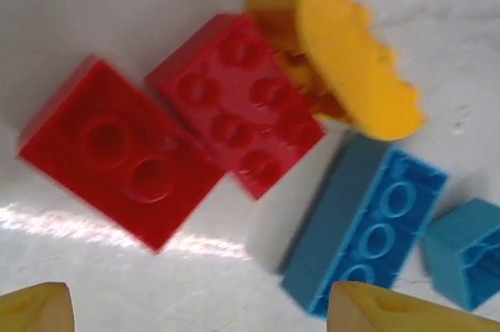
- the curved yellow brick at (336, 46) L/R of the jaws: right
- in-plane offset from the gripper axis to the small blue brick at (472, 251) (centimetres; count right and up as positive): [11.5, -6.1]
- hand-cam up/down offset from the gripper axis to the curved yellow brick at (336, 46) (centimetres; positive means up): 3.5
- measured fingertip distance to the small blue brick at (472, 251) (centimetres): 15.6
